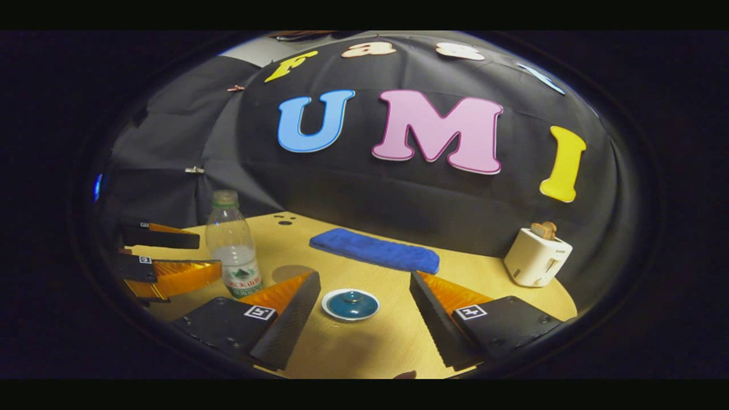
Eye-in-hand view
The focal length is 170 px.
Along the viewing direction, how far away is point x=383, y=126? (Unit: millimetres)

435 mm

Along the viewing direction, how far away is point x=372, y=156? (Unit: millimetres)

487 mm

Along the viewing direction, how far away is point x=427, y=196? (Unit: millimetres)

477 mm

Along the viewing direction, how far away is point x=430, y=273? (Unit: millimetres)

372 mm

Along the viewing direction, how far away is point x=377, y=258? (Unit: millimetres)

424 mm

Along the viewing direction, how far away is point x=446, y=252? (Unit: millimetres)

509 mm

